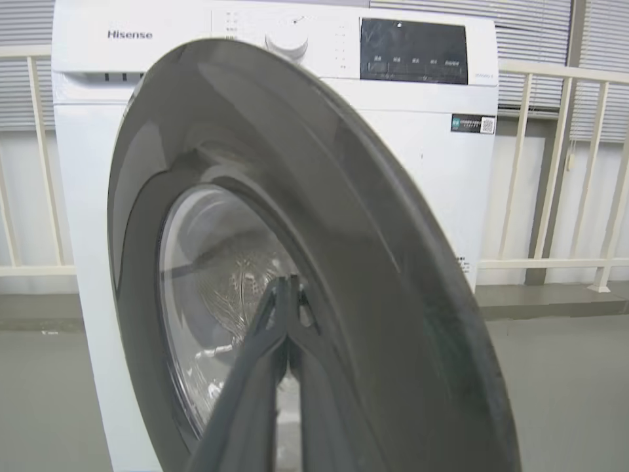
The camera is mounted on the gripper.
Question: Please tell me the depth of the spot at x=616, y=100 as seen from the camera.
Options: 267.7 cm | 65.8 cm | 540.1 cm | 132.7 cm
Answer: 132.7 cm

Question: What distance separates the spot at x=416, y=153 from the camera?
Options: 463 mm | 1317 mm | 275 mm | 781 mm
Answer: 463 mm

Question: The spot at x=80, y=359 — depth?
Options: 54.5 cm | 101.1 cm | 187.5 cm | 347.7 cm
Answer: 101.1 cm

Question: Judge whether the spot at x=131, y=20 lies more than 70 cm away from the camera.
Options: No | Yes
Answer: No

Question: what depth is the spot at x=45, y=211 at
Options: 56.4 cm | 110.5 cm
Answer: 110.5 cm

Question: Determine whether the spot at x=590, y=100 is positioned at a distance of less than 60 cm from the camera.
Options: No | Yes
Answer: No

